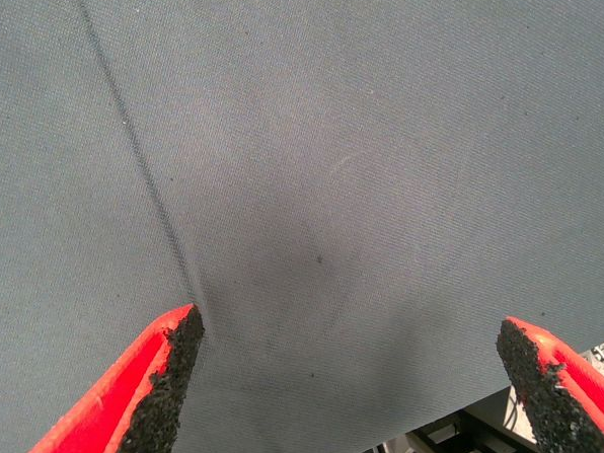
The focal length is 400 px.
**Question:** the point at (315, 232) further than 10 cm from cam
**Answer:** yes

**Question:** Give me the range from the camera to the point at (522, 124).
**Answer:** about 16.1 cm

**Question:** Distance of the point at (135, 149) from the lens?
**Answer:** about 13.5 cm

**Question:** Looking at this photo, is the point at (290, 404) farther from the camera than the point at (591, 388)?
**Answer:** yes

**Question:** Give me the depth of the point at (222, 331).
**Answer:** about 14.6 cm

